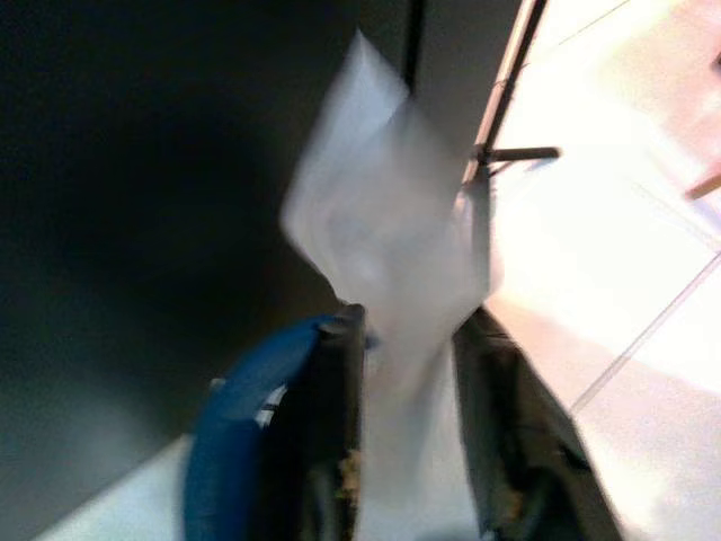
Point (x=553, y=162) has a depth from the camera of 847 millimetres.
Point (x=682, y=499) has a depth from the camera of 588 millimetres.
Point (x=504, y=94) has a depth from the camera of 683 millimetres.
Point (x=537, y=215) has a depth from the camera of 799 millimetres.
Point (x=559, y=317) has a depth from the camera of 714 millimetres.
